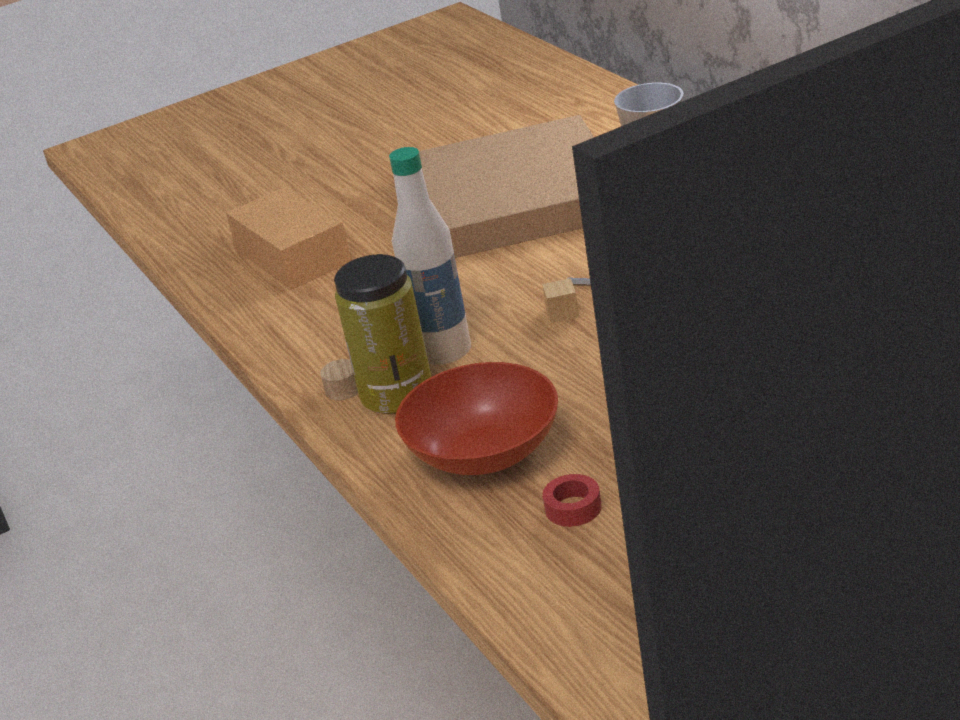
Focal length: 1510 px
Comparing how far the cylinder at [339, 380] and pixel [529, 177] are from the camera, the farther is pixel [529, 177].
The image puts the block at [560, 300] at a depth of 5.3 ft.
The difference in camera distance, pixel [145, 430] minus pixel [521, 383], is 5.0 ft.
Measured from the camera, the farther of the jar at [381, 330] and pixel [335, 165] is pixel [335, 165].
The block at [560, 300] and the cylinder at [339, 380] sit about 0.8 ft from each other.
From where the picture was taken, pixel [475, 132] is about 6.7 ft away.
